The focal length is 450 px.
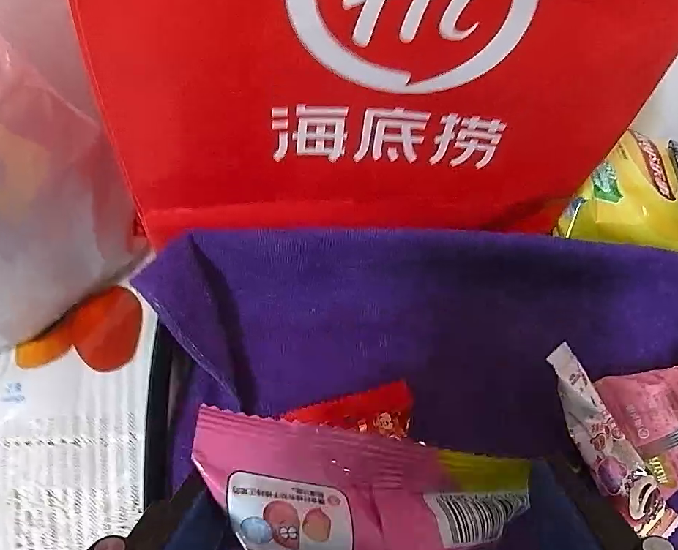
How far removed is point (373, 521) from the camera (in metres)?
0.092

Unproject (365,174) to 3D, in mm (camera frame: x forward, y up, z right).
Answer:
(195, 44, 11)

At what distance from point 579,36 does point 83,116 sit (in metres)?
0.230

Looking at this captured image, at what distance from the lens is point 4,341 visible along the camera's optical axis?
19.1 cm

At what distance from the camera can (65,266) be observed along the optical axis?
0.197m

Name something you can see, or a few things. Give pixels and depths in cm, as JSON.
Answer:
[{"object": "small red packet", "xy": [370, 412], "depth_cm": 18.2}, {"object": "pink-and-yellow packet", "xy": [348, 525], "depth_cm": 9.1}]

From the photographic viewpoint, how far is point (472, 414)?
0.656 ft

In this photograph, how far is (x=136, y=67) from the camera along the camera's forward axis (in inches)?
5.37

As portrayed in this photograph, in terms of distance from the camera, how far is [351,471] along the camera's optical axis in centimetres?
9.6

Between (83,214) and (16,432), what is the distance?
0.382ft

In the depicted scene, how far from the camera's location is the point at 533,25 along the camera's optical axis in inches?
5.28

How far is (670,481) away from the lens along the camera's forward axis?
6.42 inches

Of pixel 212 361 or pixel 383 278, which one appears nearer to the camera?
pixel 212 361

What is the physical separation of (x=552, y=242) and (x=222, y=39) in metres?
0.189

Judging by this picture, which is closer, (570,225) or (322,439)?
(322,439)

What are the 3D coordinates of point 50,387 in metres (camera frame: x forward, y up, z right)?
(0.195, -0.052, -0.153)

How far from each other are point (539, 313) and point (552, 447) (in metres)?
0.077
